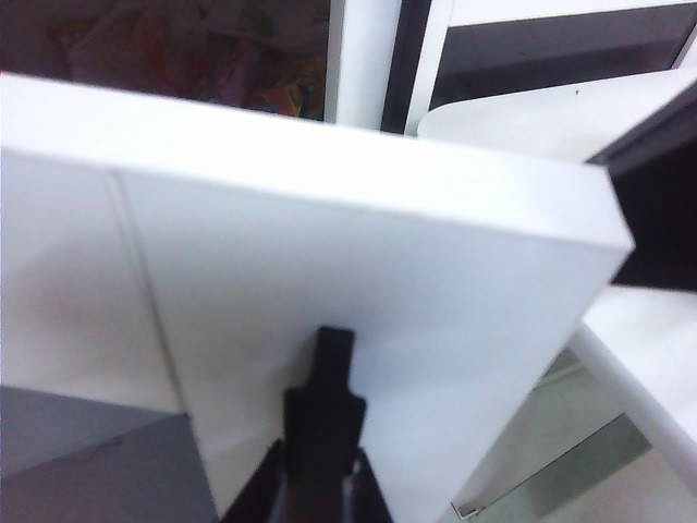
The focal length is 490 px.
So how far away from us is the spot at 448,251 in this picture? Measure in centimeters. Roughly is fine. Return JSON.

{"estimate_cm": 7}

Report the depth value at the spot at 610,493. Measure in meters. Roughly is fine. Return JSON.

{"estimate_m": 0.45}

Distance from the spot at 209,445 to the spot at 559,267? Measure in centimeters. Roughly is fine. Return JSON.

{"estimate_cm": 8}

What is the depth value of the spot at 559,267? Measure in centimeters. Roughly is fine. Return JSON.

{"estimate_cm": 7}

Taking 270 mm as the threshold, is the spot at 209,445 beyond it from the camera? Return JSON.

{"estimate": false}

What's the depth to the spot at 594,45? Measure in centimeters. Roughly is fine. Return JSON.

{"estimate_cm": 35}

